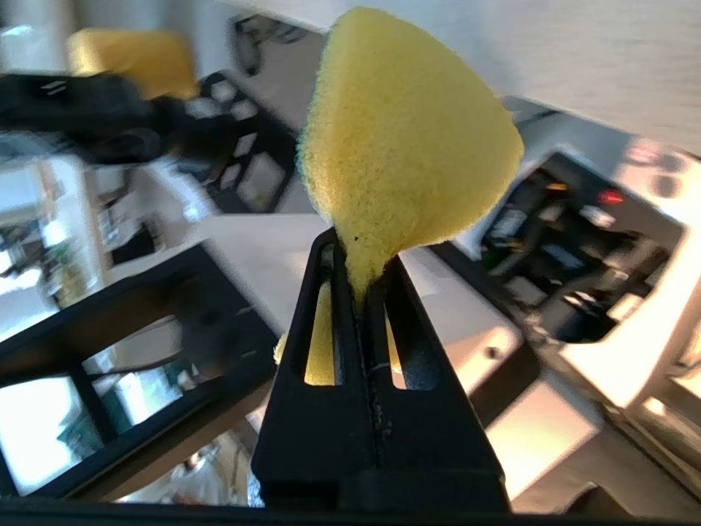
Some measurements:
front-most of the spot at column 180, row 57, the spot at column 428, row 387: the spot at column 428, row 387
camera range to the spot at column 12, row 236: 3.64 m
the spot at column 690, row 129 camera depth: 0.27 m
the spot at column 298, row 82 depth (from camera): 1.78 m
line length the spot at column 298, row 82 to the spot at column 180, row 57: 0.75 m
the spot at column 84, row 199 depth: 1.26 m
